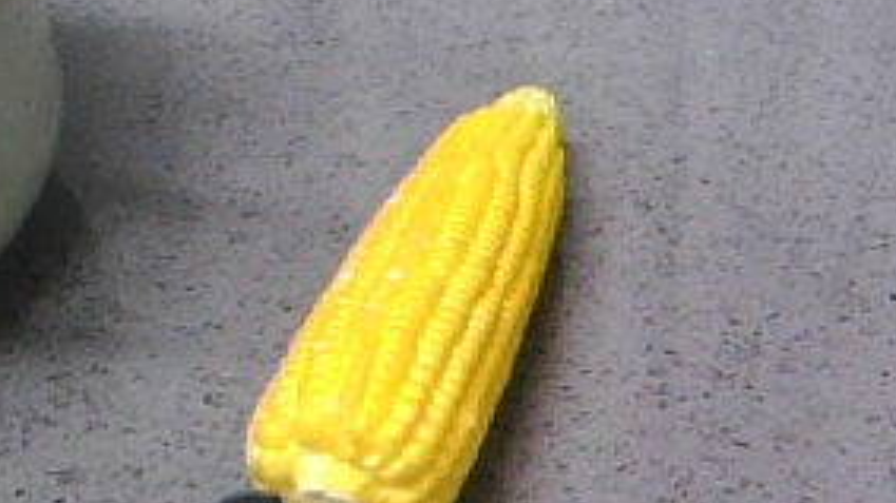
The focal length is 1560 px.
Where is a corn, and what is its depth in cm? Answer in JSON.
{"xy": [381, 400], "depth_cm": 34.8}
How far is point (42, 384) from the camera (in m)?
0.412
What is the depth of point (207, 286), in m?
0.448
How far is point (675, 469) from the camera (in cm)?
39.7
